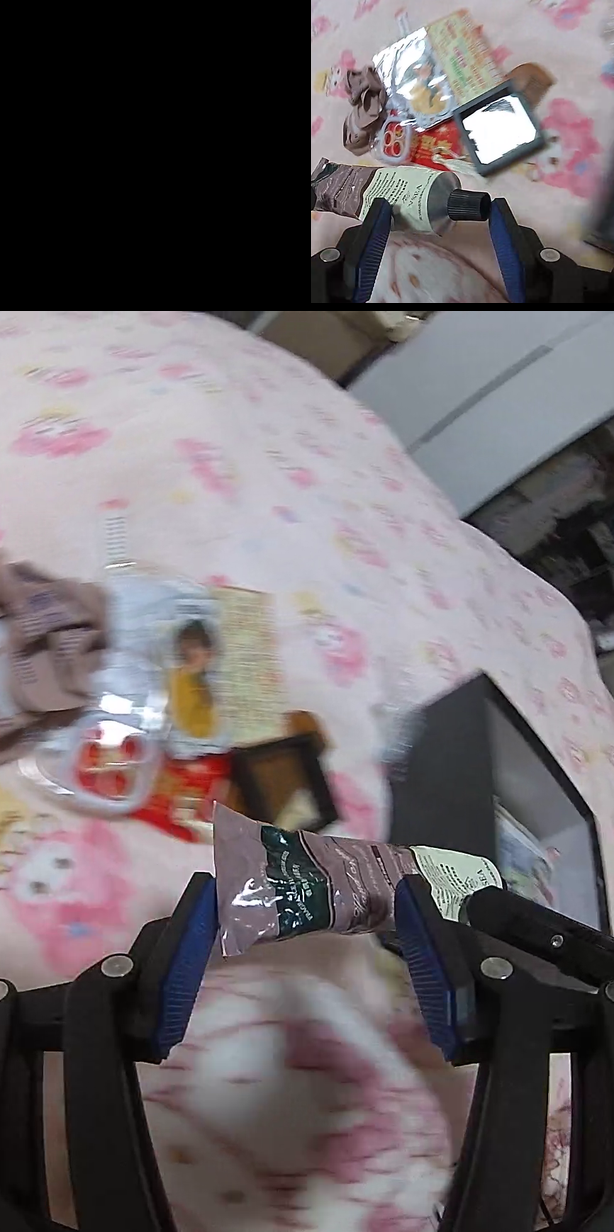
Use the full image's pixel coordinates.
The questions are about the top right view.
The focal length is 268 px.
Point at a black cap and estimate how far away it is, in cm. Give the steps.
Pixel: (468, 205)
Edges: (466, 221), (470, 190)
Apparent size = sqrt((470 - 466)**2 + (221 - 190)**2) = 31 px
Physical size ~ 1.4 cm
Distance = focal length * physical size / apparent size = 268 * 1.4 / 31 = 12.1 cm
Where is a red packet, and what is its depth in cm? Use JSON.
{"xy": [434, 146], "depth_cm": 28.2}
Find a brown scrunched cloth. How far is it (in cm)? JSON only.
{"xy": [363, 107], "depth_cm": 31.9}
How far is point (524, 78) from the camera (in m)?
0.26
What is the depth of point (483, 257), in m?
0.21
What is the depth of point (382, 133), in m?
0.32
